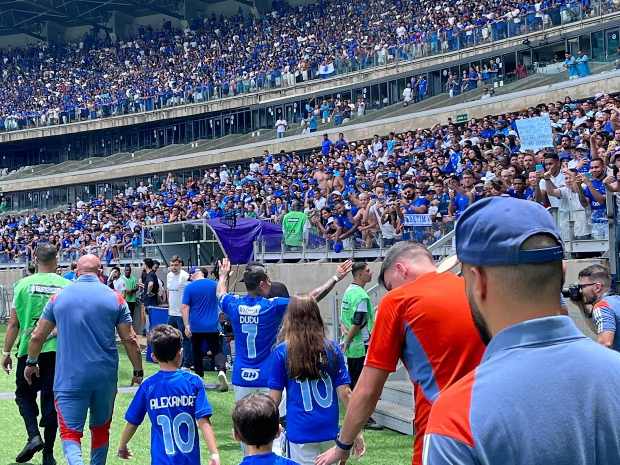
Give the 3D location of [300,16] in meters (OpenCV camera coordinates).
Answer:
(-0.54, -12.52, 49.80)

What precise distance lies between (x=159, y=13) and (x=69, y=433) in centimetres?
5790

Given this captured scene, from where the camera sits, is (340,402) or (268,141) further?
(268,141)

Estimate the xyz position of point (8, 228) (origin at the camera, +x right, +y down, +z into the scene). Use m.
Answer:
(-15.43, -0.21, 43.55)

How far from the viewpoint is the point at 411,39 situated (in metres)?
37.4

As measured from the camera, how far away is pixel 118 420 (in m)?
10.7

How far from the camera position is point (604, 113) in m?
15.8

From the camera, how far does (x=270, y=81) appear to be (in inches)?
1757

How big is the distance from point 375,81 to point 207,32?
21102mm

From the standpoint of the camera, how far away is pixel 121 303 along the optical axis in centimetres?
715

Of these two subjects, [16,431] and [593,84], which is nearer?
[16,431]

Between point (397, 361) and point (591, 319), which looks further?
point (591, 319)

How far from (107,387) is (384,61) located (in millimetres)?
33010

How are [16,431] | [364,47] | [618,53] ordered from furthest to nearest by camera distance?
[364,47] > [618,53] > [16,431]

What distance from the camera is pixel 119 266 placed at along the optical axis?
2234cm

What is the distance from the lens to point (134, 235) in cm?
2940

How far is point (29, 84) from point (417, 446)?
61.9 m

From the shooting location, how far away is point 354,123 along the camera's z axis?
1467 inches

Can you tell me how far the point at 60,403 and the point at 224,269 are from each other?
195 cm

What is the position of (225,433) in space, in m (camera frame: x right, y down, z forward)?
(-0.95, 2.27, 9.69)

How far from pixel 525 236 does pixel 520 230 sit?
2 centimetres

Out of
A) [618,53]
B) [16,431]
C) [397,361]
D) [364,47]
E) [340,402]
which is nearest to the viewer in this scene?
[397,361]

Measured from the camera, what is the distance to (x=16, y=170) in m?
57.3
